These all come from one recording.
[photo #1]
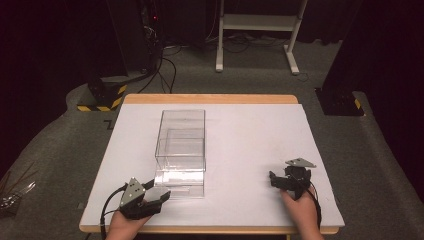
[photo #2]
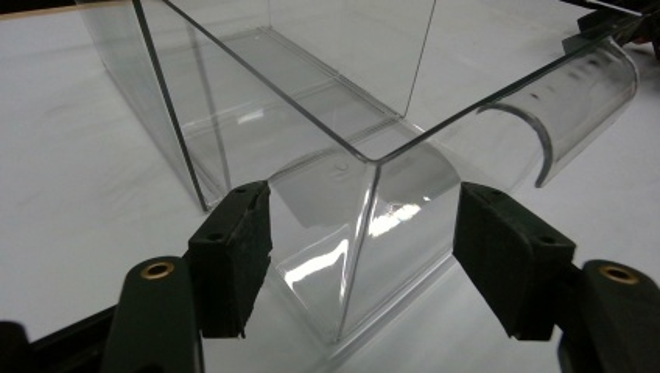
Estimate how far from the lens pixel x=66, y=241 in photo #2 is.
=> About 163 mm.
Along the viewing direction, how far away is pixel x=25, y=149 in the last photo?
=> About 204 mm.
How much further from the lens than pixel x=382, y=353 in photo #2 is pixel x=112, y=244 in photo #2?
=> About 26 mm.
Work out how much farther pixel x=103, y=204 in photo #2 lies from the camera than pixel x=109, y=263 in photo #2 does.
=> About 24 mm.
